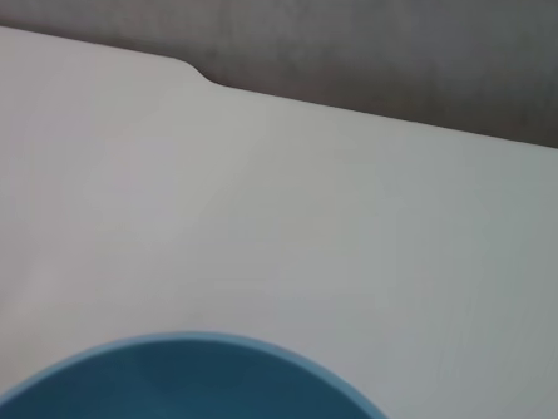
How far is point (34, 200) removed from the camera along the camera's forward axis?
1.624 ft

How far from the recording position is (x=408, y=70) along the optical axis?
53.8 cm

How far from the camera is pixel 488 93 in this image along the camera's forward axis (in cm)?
52.0

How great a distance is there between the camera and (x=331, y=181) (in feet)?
1.581

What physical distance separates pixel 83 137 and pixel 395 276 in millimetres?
264

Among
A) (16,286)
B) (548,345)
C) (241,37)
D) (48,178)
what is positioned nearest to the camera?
(548,345)

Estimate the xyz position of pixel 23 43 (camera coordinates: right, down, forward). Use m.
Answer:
(-0.231, -0.150, 0.685)

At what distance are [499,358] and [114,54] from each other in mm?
426

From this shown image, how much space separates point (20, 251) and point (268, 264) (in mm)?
152

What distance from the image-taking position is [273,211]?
463 mm

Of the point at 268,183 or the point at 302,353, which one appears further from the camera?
the point at 268,183

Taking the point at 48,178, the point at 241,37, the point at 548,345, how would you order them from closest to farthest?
the point at 548,345
the point at 48,178
the point at 241,37

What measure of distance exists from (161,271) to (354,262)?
0.109 m

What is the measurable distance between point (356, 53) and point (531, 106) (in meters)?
0.126

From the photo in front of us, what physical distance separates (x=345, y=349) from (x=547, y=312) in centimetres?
10.2

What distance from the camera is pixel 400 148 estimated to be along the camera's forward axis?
50.3 centimetres

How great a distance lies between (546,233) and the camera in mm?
427

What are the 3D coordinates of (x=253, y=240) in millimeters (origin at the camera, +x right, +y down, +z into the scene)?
(-15, 18, 444)

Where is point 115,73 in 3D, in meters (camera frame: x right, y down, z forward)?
(-0.134, -0.112, 0.624)

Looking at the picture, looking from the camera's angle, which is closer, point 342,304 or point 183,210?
point 342,304

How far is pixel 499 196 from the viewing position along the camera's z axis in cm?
45.6

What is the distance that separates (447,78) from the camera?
0.527m

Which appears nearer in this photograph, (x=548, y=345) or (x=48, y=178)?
(x=548, y=345)
